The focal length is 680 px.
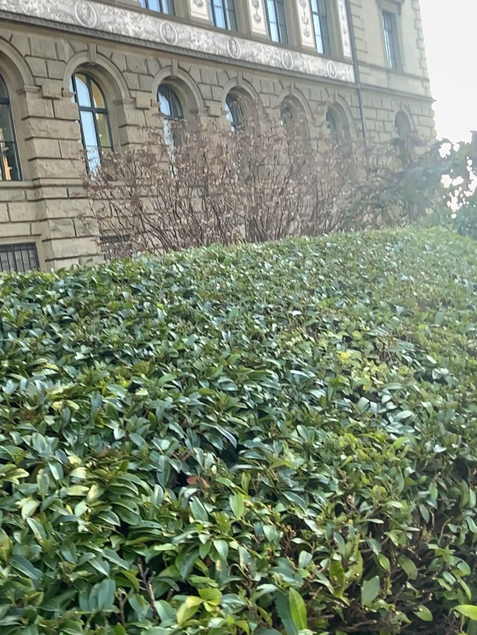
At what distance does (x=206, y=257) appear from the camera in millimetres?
3178

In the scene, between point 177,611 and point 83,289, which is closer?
point 177,611

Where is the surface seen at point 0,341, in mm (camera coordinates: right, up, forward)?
(-711, -71, 2019)

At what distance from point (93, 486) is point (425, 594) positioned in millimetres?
987

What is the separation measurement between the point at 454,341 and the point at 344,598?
4.63 ft

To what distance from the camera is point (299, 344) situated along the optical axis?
8.04ft

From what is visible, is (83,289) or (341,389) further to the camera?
(83,289)

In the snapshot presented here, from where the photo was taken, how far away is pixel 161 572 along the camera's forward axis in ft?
4.72

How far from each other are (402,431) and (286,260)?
1289 millimetres

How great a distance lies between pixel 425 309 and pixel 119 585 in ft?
6.98

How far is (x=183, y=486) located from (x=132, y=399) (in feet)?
1.06

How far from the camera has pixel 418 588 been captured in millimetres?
1939

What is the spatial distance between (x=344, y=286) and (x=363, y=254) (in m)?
0.62

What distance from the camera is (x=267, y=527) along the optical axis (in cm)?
159

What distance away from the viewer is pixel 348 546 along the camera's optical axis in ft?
5.62

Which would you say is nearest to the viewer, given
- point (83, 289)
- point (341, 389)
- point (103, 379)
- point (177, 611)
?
point (177, 611)

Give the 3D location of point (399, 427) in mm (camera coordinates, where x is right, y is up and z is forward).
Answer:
(490, -337, 2116)

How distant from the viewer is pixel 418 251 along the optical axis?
13.0 ft

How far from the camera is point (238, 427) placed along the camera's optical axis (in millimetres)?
1954

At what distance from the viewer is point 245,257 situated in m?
3.17

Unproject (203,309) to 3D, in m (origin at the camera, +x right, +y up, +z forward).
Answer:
(-0.13, 0.03, 2.49)

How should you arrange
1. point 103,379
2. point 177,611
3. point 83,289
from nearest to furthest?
point 177,611
point 103,379
point 83,289
